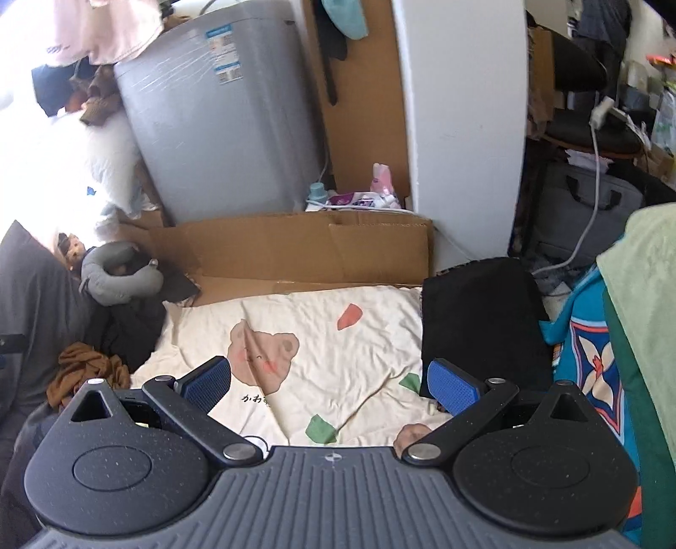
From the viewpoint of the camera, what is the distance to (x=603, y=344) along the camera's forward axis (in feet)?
1.10

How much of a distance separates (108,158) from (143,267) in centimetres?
37.7

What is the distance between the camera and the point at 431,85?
48.3cm

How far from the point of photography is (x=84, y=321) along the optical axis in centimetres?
73.7

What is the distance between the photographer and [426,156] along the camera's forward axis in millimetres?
591

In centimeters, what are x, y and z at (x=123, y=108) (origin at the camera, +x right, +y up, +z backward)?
(-63.3, 53.3, -66.4)

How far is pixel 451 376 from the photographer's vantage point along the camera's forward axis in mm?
104

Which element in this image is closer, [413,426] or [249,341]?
[413,426]

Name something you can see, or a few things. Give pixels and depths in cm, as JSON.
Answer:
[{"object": "flat black cloth", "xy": [482, 321], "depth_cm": 60.2}, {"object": "grey appliance", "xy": [224, 123], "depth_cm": 65.8}]

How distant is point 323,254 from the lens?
822 mm

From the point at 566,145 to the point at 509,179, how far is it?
22.3cm

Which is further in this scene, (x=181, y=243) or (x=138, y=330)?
(x=181, y=243)

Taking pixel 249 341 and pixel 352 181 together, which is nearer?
pixel 249 341

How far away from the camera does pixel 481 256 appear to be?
728mm

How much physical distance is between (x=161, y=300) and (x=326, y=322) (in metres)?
0.51

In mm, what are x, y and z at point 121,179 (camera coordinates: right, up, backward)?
(-639, 320, -736)

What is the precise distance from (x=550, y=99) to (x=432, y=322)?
0.61 metres

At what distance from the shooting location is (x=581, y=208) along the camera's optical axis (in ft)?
2.24
